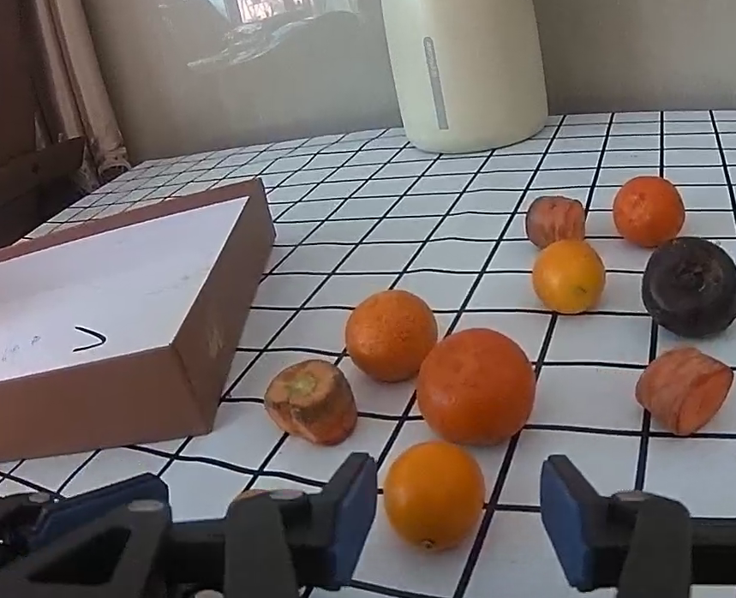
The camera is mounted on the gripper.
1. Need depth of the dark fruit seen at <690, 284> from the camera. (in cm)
23.8
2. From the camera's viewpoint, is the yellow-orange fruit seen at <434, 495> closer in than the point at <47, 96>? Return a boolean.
true
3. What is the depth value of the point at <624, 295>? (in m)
0.290
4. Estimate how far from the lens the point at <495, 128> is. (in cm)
51.5
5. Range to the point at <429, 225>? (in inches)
16.4
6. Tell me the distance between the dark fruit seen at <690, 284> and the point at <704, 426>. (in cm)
6.4
